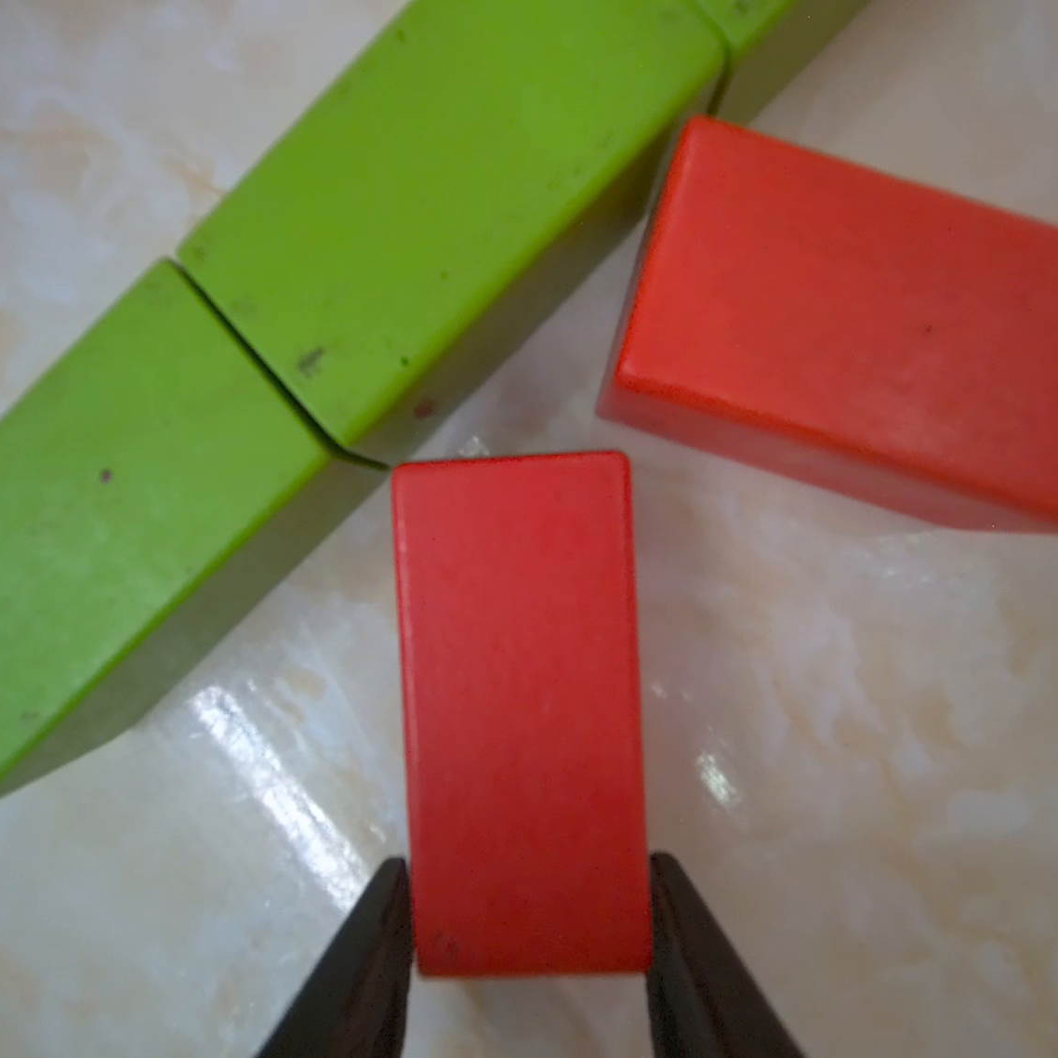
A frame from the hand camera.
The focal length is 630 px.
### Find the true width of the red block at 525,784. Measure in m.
0.028 meters.

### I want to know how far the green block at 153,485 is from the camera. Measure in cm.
7.3 centimeters.

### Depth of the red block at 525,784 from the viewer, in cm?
7.5 centimeters.

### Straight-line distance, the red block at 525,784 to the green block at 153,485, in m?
0.055 meters.

